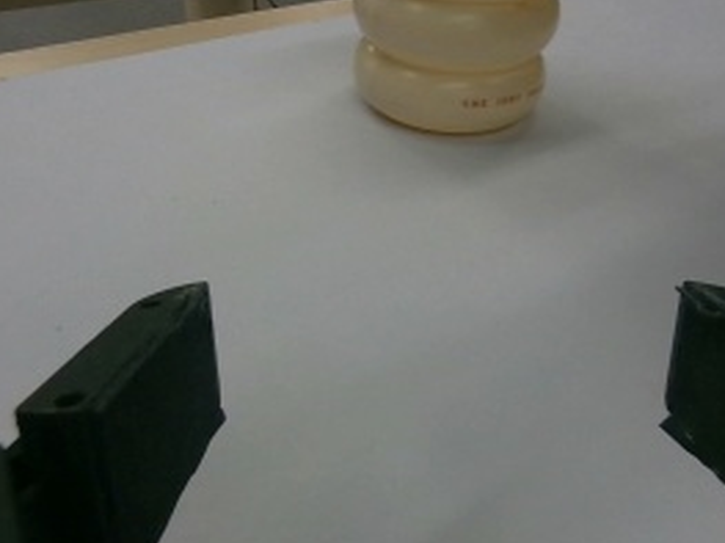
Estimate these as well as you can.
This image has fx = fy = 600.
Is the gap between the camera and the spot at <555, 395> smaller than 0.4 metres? Yes
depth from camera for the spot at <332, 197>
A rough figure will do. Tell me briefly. About 0.27 metres from the camera.
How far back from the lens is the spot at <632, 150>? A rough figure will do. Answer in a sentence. I'd estimate 0.31 metres.
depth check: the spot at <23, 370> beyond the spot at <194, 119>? No
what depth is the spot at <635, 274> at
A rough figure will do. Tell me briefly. Depth: 0.24 metres.
